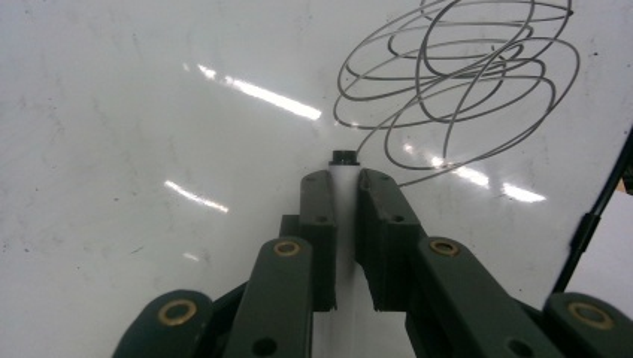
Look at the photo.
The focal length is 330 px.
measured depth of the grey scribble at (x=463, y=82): 10.6 cm
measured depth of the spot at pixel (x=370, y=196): 8.1 cm
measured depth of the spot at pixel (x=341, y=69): 11.1 cm
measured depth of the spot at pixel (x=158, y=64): 11.8 cm
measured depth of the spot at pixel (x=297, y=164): 11.2 cm
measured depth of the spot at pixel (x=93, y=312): 12.2 cm
